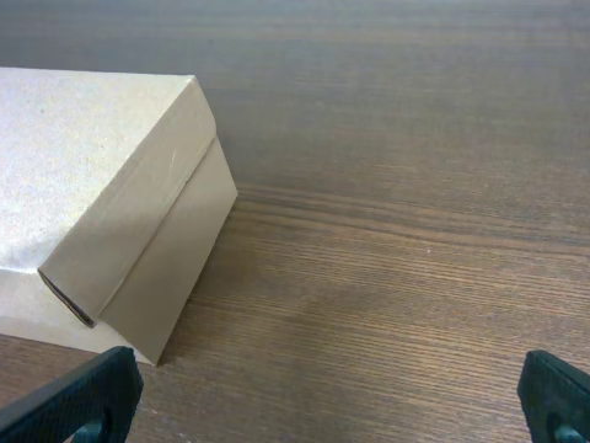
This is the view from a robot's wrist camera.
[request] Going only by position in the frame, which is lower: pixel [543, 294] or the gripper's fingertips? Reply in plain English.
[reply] The gripper's fingertips are lower in the frame.
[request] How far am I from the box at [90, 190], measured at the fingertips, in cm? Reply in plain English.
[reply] The box at [90, 190] is located 13.3cm from the end effector's fingertips.
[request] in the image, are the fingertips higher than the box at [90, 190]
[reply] No.
